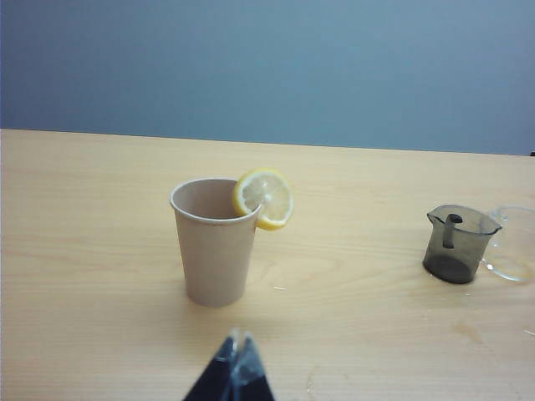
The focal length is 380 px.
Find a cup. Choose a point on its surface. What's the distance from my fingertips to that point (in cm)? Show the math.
Where the fingertips would meet: pixel (237, 353), depth ≈ 9.5 cm
Cup: pixel (216, 237), depth ≈ 28.5 cm
Ahead = object depth - fingertip depth = 28.5 - 9.5 = 19.0 cm
Right of the fingertips ≈ -3.5 cm
Down from the fingertips ≈ -1.1 cm
Straight-line distance = √(ahead² + right² + down²) = √(19.0² + (-3.5)² + (-1.1)²) = 19.4 cm
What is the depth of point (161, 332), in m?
0.30
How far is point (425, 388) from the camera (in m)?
0.27
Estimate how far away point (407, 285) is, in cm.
37.6
